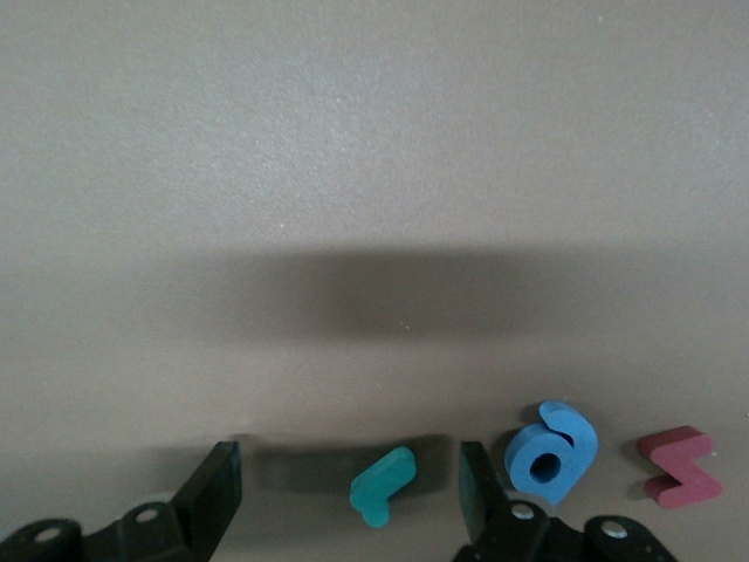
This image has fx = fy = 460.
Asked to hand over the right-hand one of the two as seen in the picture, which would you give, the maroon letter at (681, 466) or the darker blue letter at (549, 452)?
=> The maroon letter
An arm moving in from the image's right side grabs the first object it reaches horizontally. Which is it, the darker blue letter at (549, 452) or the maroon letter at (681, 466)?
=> The maroon letter
